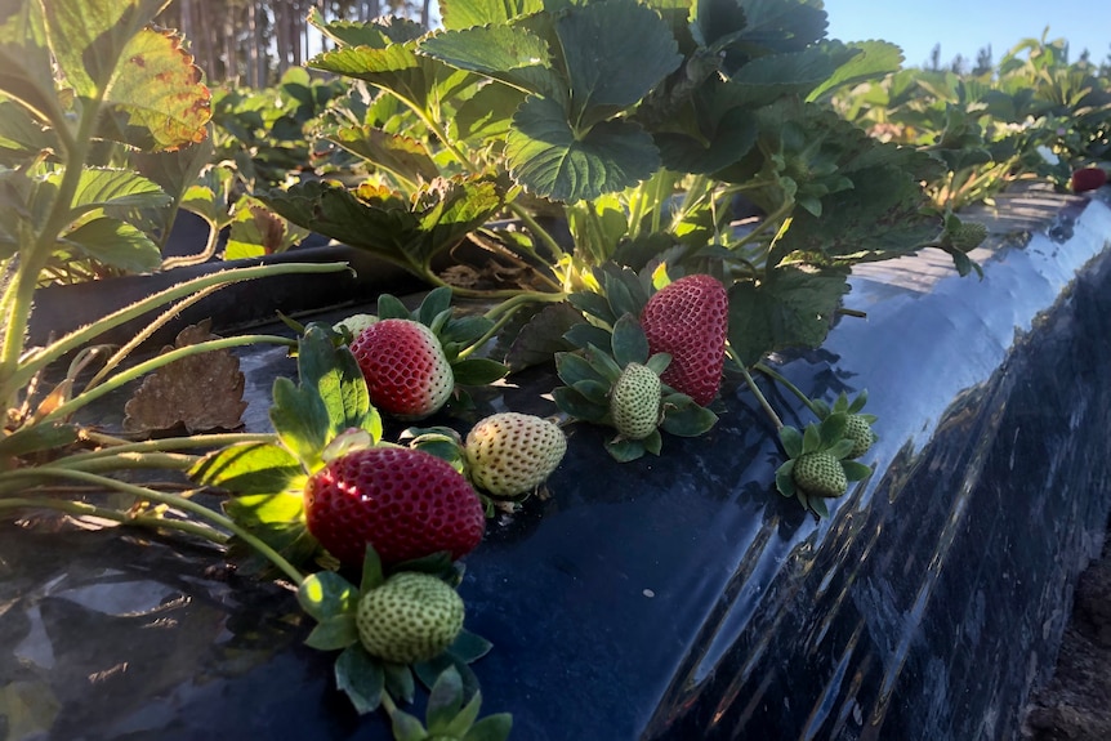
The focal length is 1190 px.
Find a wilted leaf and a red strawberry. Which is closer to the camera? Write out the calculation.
Wilted leaf: at (190, 391), depth ≈ 39.5 cm
Red strawberry: at (392, 507), depth ≈ 30.0 cm
Depths: 30.0 < 39.5
Answer: red strawberry
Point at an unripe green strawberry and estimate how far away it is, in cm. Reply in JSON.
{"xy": [409, 617], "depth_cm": 28.0}
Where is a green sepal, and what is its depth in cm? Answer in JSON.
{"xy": [360, 678], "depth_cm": 28.4}
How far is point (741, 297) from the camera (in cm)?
49.8
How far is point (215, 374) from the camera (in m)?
0.400
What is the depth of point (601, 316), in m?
0.445
